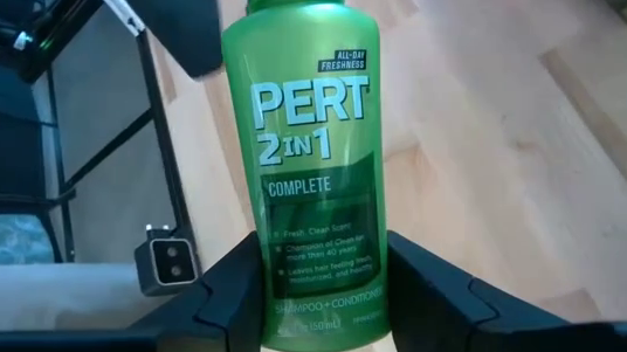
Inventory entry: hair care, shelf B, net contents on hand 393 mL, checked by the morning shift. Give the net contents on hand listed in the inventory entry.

The entry lists 393 mL on hand.

How far is the green PERT bottle near (311, 154) from the spot at (5, 54)?

Around 0.733 metres.

is the green PERT bottle near (311, 154) further away than 0.2 metres from cam
Answer yes or no.

No.

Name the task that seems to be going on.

Picking up or moving a shampoo bottle

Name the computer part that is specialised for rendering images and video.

The graphics processor (GPU)

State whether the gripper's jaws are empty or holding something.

The jaws are holding a green bottle.

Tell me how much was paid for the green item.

Can't tell from the photo

